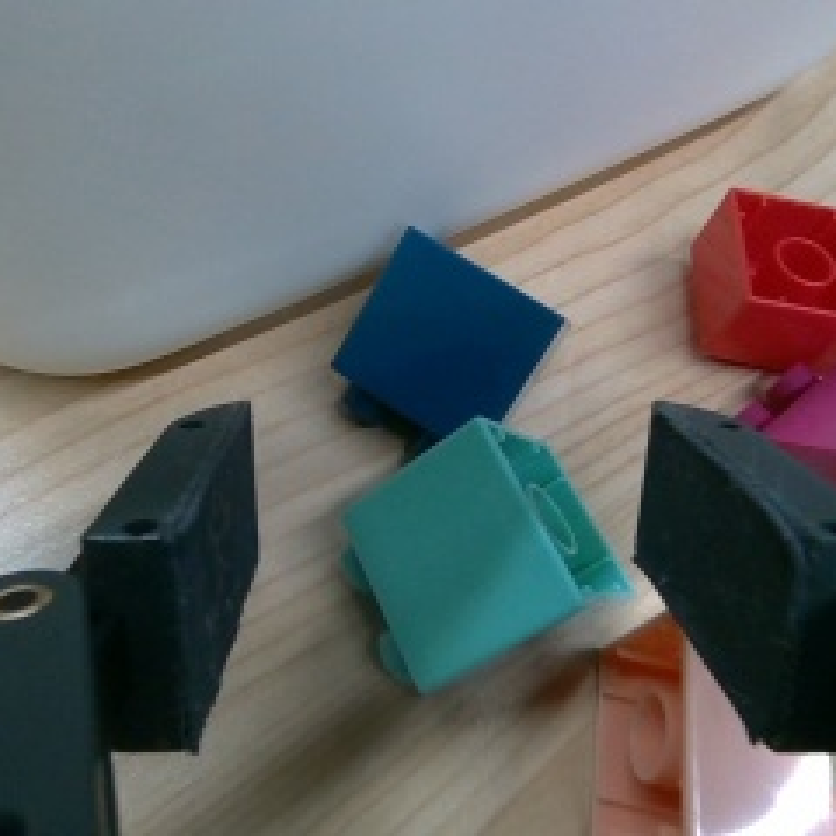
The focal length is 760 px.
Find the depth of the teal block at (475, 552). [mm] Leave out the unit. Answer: 110
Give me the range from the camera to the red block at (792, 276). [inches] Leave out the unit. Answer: 6.0
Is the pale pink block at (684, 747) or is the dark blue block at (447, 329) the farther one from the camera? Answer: dark blue block
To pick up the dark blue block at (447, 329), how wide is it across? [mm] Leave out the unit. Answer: 31
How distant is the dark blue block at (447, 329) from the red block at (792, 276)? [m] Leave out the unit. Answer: 0.076
